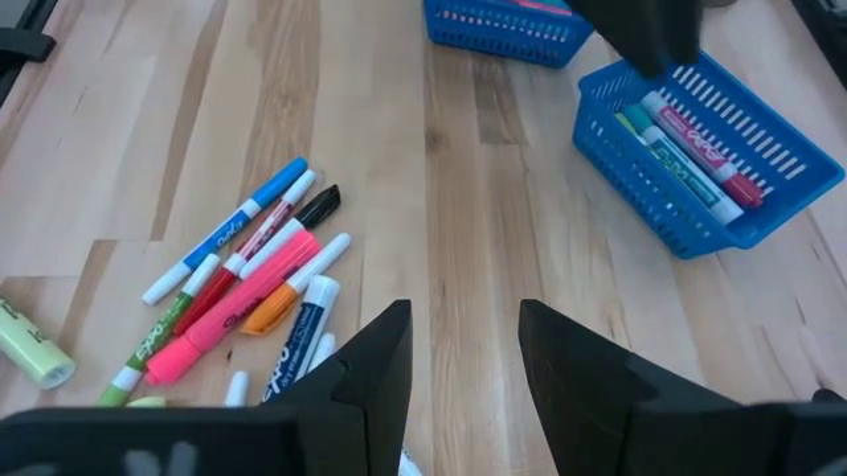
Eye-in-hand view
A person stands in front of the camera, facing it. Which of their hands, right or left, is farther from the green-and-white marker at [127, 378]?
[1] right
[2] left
2
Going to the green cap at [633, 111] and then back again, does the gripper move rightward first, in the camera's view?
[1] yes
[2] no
1
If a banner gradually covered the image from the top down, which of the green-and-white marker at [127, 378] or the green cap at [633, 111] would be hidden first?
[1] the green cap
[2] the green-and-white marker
1
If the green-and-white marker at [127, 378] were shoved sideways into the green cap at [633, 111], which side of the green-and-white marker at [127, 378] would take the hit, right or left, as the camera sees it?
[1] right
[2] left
1
